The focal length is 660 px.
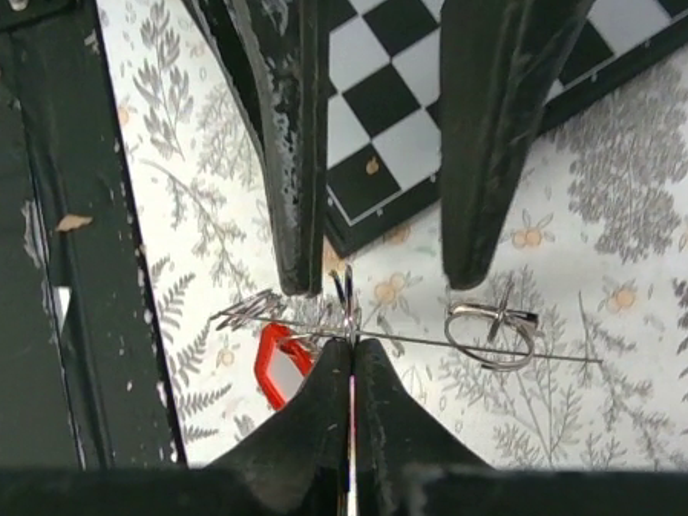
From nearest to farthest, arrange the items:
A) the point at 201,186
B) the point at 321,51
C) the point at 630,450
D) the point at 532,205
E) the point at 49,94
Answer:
1. the point at 321,51
2. the point at 630,450
3. the point at 532,205
4. the point at 201,186
5. the point at 49,94

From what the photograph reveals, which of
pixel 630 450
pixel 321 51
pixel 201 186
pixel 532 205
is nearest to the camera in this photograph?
pixel 321 51

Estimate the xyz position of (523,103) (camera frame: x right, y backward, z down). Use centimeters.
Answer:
(3.0, -10.9, -2.5)

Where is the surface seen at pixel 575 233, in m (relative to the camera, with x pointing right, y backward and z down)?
(0.133, -0.378, -0.014)

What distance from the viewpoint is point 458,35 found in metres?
0.13

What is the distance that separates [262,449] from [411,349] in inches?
11.91

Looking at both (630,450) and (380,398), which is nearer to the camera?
(380,398)

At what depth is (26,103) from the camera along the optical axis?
0.45 meters

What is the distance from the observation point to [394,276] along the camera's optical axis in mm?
390

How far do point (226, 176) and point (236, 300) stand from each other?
0.258 ft

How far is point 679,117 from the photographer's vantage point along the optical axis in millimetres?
379

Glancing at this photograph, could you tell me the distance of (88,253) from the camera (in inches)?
16.65

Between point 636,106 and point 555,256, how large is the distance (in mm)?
101

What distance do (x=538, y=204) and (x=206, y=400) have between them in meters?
0.23

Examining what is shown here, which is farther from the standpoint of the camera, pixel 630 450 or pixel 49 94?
pixel 49 94

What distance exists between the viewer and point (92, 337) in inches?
16.25

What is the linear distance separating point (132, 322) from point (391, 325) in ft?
0.53

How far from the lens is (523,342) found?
37.2cm

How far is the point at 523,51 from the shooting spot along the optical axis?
105 millimetres

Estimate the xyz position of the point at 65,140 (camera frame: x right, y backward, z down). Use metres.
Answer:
(-0.183, -0.439, -0.077)

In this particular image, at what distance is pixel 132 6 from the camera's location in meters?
0.45

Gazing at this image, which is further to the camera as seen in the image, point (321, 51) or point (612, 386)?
point (612, 386)

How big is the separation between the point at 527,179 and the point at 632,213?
0.202 feet
